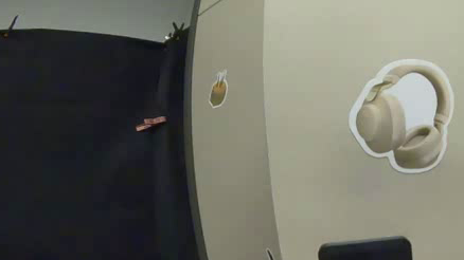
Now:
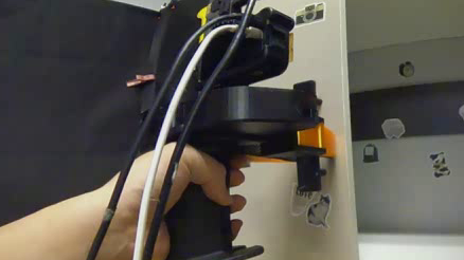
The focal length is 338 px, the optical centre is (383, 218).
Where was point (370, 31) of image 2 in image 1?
hidden
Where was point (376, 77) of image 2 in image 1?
hidden
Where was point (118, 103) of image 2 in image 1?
[128, 150]
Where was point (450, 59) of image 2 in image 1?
hidden
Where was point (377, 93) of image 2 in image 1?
hidden
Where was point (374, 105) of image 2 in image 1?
hidden
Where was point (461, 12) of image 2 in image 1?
out of view
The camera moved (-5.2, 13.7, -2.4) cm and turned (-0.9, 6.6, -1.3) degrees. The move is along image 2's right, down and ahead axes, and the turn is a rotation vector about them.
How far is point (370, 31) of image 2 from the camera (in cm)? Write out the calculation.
In image 1: hidden, so can't triangulate
Depth by eye ≈ 53.7 cm
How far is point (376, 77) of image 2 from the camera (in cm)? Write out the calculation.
In image 1: hidden, so can't triangulate
Depth by eye ≈ 62.8 cm
